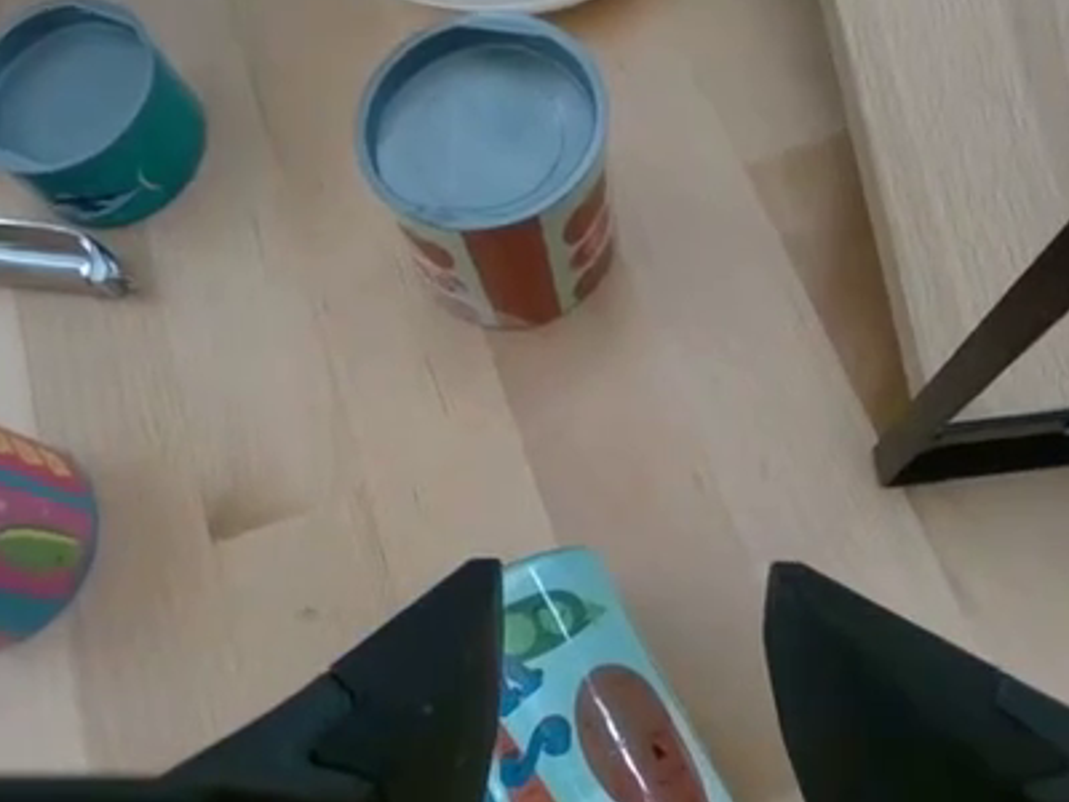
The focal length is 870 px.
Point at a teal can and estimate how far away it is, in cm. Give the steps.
Location: (84, 113)
Endpoints: (5, 33), (171, 199)
Span in pixels = sqrt((171 - 5)**2 + (199 - 33)**2) = 235 px
Physical span ~ 7.1 cm
Depth = focal length * physical span / span in pixels = 870 * 7.1 / 235 = 26.3 cm
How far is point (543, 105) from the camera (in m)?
0.218
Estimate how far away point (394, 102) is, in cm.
22.3
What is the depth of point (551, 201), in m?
0.206
